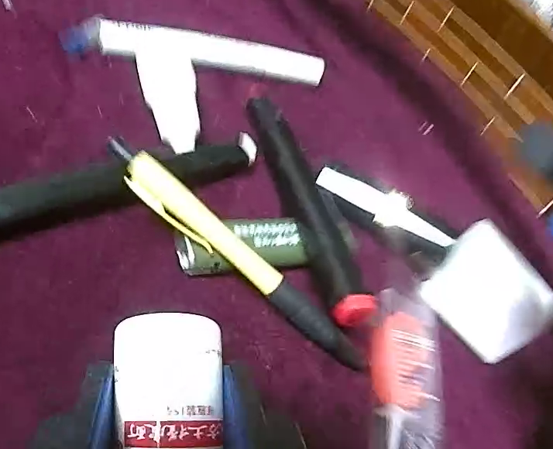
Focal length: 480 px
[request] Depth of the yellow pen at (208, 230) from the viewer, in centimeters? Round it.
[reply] 17 cm
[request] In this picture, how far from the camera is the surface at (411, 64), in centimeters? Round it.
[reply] 36 cm
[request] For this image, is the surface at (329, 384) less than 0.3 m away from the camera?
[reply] Yes
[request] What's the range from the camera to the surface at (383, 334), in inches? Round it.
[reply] 7 in
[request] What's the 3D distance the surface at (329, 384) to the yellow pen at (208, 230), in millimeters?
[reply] 75 mm
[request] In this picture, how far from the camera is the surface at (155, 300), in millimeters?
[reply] 164 mm
